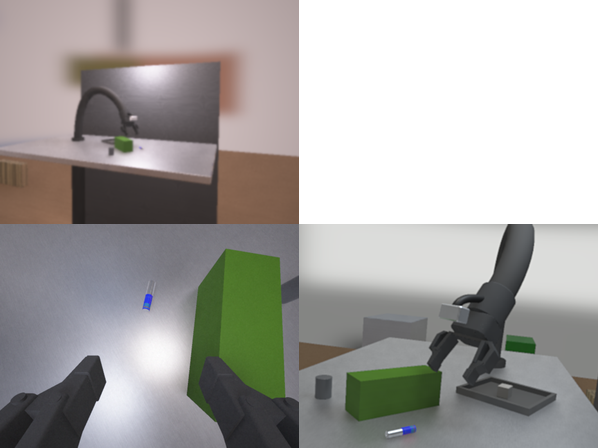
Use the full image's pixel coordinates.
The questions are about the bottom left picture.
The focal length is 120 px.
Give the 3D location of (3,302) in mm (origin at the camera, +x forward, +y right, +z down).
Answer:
(165, -206, -48)

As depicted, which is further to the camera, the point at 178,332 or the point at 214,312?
the point at 178,332

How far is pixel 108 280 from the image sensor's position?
0.573 feet

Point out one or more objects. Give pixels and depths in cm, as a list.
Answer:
- battery [149,296]: 16.0 cm
- cylinder [290,290]: 15.5 cm
- block [240,323]: 10.0 cm

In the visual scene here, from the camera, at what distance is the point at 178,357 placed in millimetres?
156

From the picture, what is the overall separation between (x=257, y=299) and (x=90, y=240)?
9.45 inches

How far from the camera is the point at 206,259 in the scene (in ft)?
0.608

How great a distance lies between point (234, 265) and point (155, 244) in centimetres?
13.3

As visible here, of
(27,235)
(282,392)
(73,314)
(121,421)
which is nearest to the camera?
(282,392)

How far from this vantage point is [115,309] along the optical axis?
6.56 inches

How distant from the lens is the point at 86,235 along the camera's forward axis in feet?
0.619

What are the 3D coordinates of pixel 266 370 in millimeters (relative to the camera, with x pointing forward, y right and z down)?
(94, 94, 27)

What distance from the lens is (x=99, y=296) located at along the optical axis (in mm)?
170

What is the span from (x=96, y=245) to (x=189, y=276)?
0.153 metres

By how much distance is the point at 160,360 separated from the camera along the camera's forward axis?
0.155m

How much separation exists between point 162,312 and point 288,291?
0.169 m

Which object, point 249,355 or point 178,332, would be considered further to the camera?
point 178,332

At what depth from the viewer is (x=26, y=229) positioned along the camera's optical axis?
0.619ft
